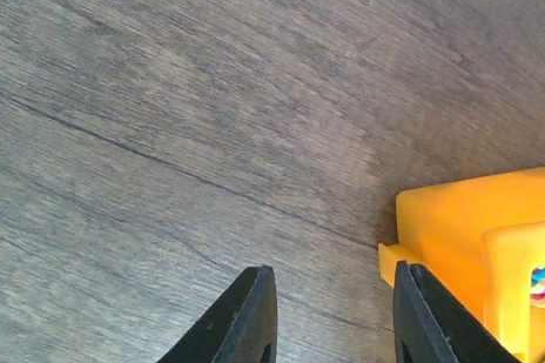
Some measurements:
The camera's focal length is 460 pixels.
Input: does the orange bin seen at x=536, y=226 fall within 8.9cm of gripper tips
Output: Yes
